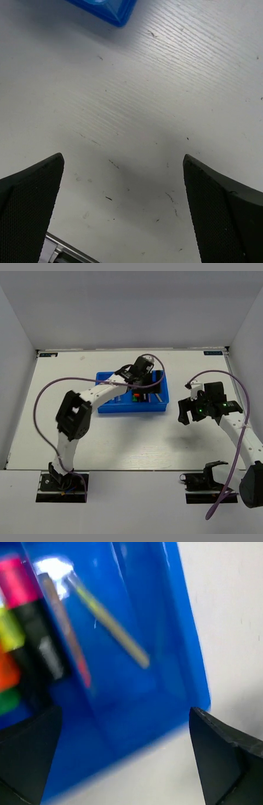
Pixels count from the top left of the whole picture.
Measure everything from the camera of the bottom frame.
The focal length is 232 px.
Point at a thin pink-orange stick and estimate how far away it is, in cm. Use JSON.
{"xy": [66, 630], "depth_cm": 20.8}
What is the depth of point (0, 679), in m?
0.17
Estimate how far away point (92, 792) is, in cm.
27.0
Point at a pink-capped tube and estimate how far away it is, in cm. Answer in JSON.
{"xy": [14, 580], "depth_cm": 17.1}
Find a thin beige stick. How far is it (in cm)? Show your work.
Location: (110, 626)
Edge pixels: (67, 575), (149, 665)
Apparent size = √((149 - 67)² + (665 - 575)²) = 122 px
Actual size ≈ 11.7 cm
Distance from the camera = focal length · actual size / apparent size = 232 · 11.7 / 122 = 22.2 cm
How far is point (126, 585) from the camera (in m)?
0.22
